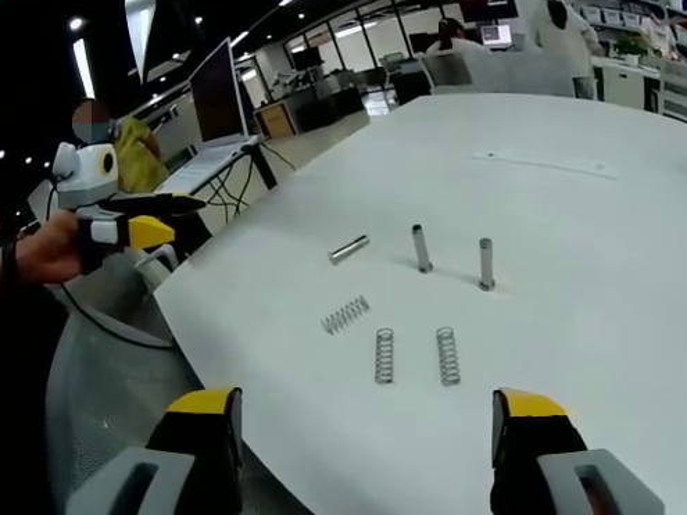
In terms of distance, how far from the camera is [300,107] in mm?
4564

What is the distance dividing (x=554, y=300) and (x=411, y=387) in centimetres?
16.2

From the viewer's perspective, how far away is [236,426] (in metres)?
0.074

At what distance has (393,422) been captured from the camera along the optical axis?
208mm

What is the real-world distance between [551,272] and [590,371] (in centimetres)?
12.0

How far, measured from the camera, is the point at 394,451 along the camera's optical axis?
18.8 cm

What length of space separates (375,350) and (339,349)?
0.038 m

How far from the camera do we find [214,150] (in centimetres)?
68.6

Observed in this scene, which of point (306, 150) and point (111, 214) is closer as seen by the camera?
point (111, 214)

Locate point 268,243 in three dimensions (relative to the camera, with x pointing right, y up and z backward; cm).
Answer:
(-13.3, 2.5, -51.1)

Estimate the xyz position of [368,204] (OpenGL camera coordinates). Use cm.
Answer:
(4.2, 8.9, -48.9)

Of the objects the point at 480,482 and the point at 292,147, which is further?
the point at 292,147

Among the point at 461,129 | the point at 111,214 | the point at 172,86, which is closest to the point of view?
the point at 111,214

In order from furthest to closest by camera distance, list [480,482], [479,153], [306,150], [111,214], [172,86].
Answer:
[172,86], [306,150], [479,153], [111,214], [480,482]

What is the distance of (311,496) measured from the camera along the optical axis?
0.176 m

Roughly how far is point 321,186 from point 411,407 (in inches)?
20.00

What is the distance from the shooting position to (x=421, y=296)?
0.301 meters

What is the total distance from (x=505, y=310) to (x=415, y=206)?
234 millimetres

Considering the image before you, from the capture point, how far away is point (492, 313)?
25.1 cm

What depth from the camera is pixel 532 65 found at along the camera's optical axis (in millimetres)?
828

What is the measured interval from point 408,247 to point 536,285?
166 millimetres

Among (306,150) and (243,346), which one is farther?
(306,150)

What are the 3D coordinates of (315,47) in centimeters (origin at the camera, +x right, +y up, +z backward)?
(-54.6, 367.6, -419.9)
